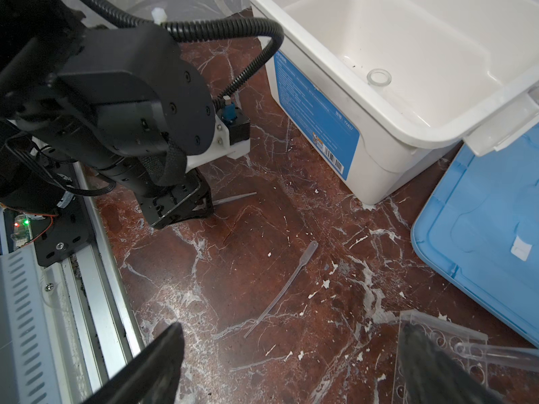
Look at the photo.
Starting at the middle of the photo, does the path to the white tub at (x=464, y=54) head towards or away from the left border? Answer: away from
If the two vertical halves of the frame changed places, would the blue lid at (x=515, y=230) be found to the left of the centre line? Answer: yes
